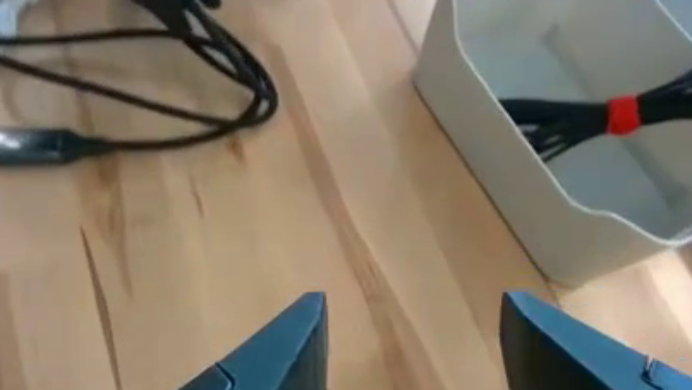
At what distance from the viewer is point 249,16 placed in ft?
1.186

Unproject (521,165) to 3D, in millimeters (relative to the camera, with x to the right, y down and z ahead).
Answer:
(93, -15, 291)

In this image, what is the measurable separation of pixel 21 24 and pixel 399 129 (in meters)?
0.218

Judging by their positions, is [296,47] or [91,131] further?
[296,47]

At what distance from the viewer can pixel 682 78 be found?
0.303m

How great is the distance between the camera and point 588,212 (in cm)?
25.9

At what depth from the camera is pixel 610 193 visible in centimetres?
35.2

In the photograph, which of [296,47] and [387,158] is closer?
[387,158]

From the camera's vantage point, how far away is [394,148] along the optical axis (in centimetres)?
33.6

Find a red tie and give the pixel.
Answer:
(622, 115)

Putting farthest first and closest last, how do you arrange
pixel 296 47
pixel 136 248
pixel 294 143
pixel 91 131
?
pixel 296 47 → pixel 294 143 → pixel 91 131 → pixel 136 248

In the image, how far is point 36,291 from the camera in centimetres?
24.8

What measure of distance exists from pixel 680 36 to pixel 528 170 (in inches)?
5.29

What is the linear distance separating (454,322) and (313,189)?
104 millimetres

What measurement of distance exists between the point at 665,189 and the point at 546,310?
1.043ft

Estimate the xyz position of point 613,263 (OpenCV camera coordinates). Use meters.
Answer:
(0.135, 0.035, 0.271)

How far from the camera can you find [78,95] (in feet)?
0.994

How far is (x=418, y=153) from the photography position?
0.338 metres
